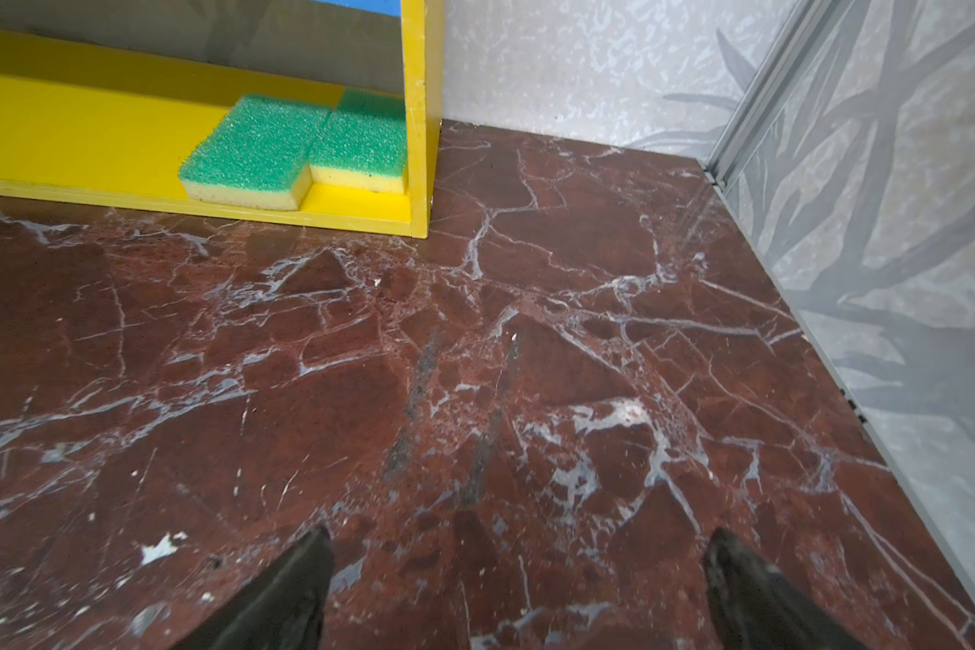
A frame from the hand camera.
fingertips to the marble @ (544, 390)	142 mm
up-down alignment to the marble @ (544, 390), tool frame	down by 48 mm
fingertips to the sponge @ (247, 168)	294 mm
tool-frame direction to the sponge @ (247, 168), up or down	up
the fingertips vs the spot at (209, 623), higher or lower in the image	higher
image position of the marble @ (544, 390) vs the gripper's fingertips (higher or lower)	higher
